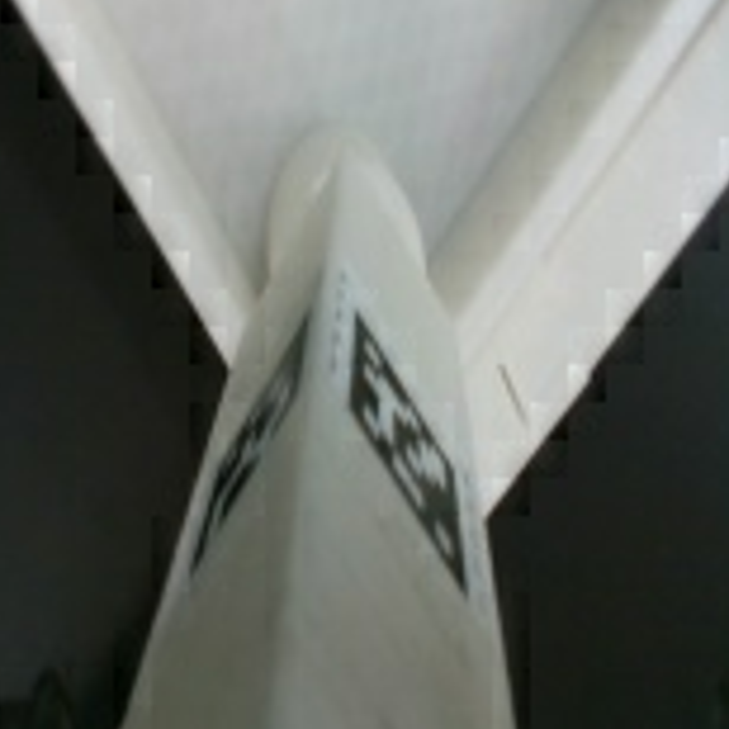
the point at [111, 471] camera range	188mm
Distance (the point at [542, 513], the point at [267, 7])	112mm
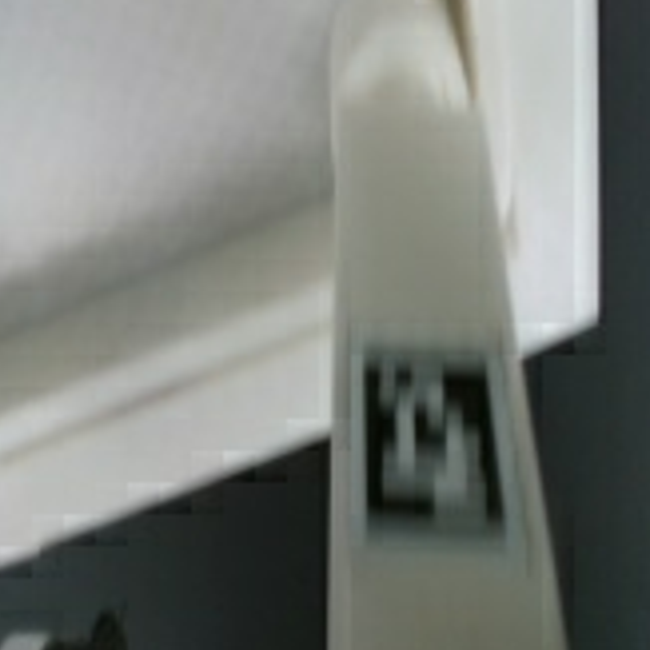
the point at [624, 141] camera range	183mm
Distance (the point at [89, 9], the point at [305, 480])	113mm
